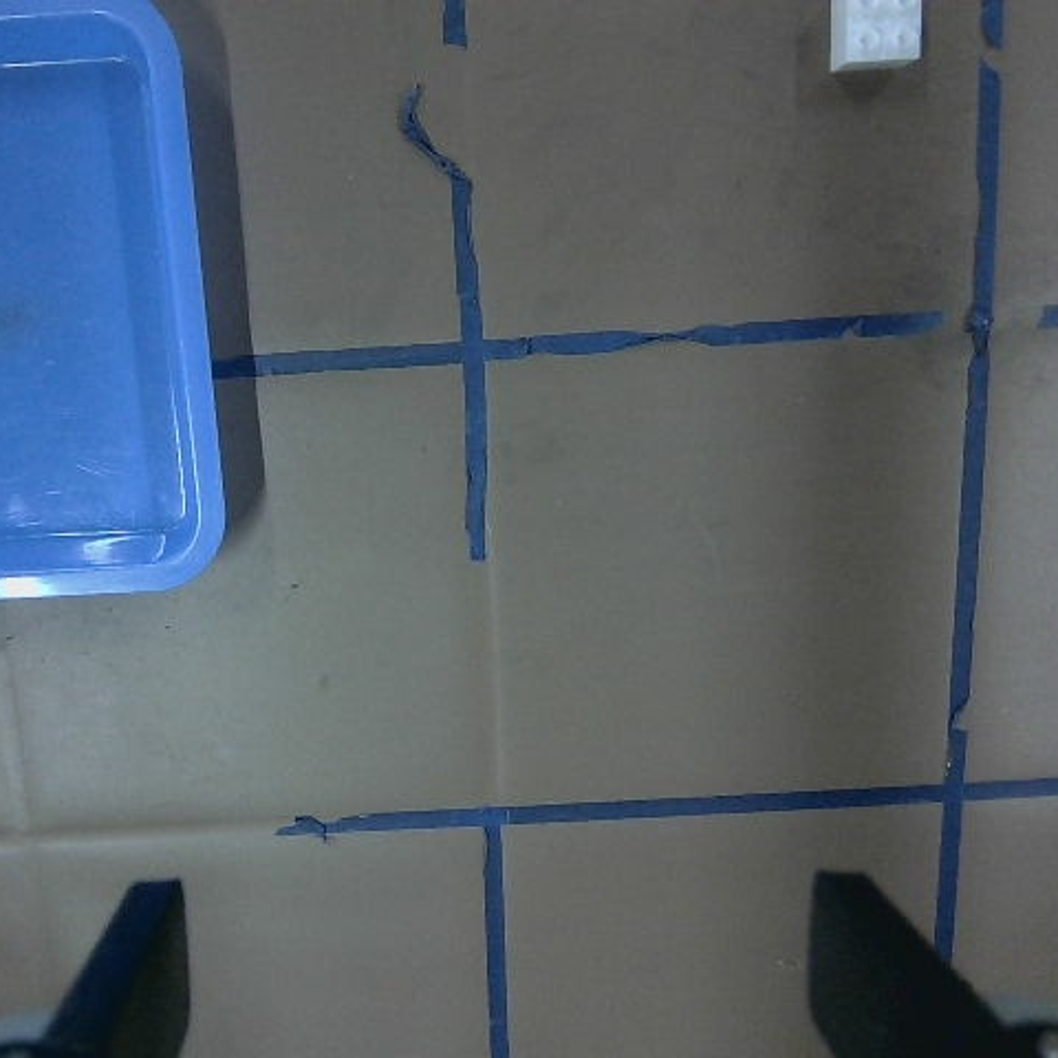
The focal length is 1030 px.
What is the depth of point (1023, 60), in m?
0.452
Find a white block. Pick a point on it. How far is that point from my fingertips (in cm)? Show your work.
Where the fingertips would meet: at (492, 898), depth ~ 16.0 cm
White block: at (876, 31), depth ~ 42.9 cm
Ahead = object depth - fingertip depth = 42.9 - 16.0 = 26.9 cm
Right of the fingertips ~ 18.1 cm
Down from the fingertips ~ -26.7 cm
Straight-line distance = sqrt(ahead**2 + right**2 + down**2) = sqrt(26.9**2 + 18.1**2 + (-26.7)**2) = 42.0 cm
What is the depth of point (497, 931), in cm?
54.7
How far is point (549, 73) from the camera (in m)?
0.456
